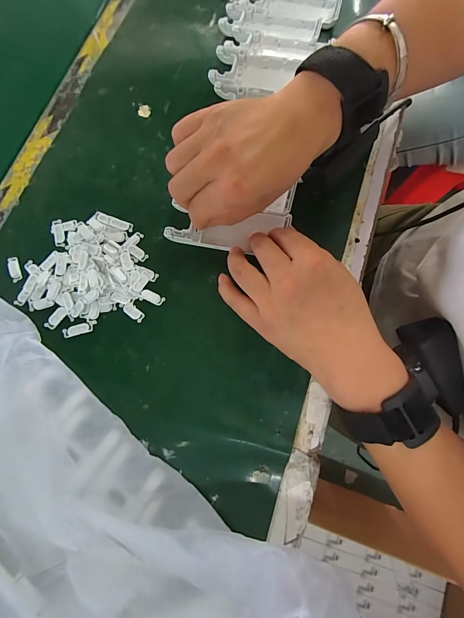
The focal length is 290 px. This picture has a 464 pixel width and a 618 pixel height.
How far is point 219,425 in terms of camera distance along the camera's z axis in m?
0.224

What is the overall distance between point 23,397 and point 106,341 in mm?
64

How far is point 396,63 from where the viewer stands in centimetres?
17.9

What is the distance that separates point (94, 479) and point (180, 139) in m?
0.240

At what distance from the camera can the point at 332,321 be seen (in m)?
0.192

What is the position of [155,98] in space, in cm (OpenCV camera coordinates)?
(-7.7, -21.4, 29.2)

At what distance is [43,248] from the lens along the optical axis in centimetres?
25.9

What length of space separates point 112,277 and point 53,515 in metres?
0.165

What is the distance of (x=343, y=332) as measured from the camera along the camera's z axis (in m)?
0.193

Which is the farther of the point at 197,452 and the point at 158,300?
the point at 158,300

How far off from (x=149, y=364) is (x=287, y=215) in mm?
169

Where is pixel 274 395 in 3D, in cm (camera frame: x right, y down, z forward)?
(3.3, 6.6, 22.7)

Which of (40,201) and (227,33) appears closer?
(40,201)

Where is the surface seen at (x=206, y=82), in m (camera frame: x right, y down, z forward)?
(-0.025, -0.224, 0.282)

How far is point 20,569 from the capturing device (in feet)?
0.608

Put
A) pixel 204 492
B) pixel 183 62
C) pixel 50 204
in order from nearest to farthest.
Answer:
pixel 204 492
pixel 50 204
pixel 183 62

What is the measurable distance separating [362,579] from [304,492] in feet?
3.015

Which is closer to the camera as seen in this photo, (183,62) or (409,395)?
(409,395)

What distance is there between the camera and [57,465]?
0.202m

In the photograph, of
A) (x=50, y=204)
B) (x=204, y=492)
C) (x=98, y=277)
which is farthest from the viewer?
(x=50, y=204)

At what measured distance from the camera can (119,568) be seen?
0.605 feet

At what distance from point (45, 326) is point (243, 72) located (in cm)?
29.9

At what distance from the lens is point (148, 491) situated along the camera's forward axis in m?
0.205
